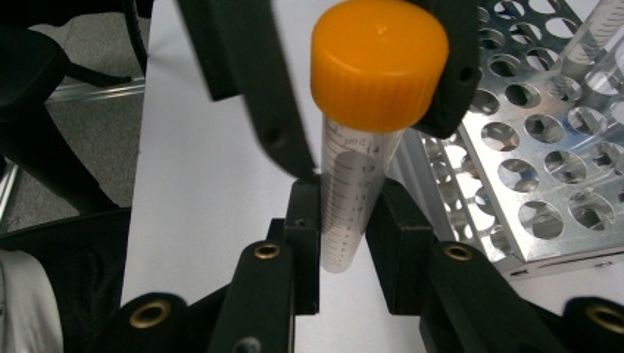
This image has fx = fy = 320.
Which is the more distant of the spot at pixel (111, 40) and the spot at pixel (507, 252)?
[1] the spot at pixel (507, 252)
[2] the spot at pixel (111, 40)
[2] the spot at pixel (111, 40)
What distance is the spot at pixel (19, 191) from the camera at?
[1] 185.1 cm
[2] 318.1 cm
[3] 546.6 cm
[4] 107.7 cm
[4] 107.7 cm
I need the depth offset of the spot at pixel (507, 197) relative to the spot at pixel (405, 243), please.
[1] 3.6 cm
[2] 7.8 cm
[2] 7.8 cm
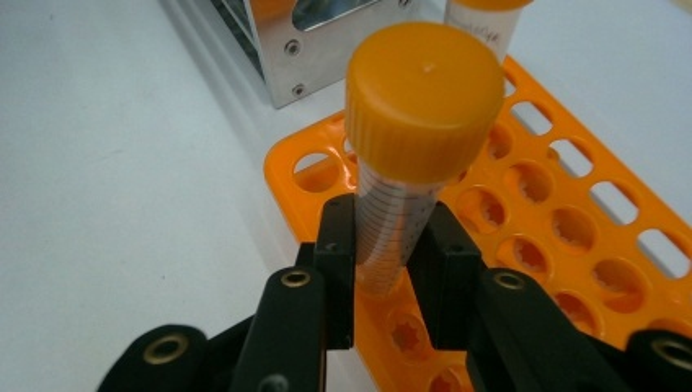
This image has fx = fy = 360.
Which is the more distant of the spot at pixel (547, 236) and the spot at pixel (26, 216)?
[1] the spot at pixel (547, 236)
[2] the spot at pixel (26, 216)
[2] the spot at pixel (26, 216)
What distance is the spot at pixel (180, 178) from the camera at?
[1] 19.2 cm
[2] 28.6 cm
[1] 19.2 cm
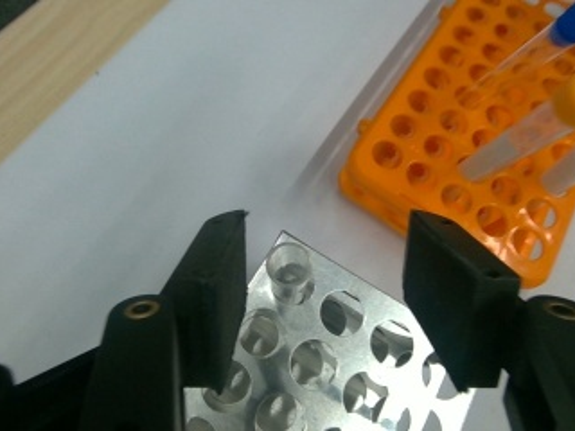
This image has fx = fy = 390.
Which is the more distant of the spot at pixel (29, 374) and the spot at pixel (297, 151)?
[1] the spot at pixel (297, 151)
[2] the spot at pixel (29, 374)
[1] the spot at pixel (297, 151)
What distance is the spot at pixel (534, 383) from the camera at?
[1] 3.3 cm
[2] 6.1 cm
[2] 6.1 cm
